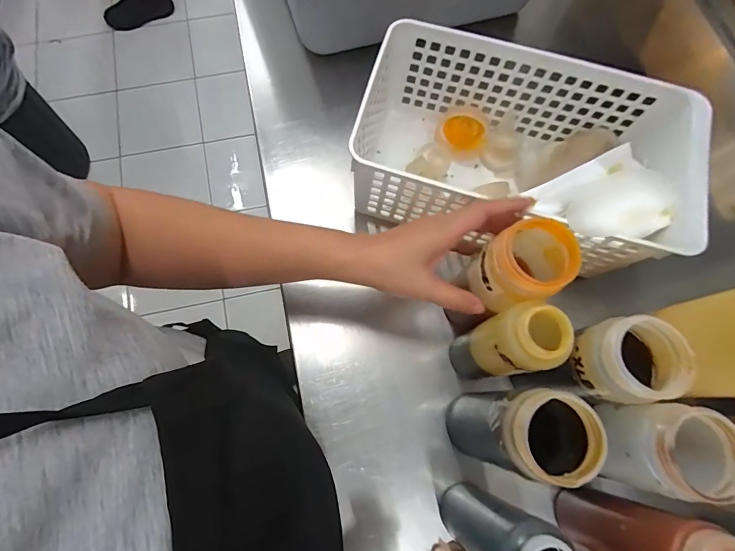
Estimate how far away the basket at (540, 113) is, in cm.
41.5
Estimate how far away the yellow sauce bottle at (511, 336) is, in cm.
34.0
